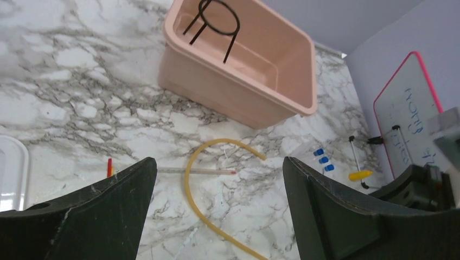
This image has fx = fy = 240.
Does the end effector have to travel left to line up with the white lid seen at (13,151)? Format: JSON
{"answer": true}

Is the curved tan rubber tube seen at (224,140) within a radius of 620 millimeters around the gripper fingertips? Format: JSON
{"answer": true}

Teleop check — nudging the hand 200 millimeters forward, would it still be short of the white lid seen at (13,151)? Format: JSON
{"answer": false}

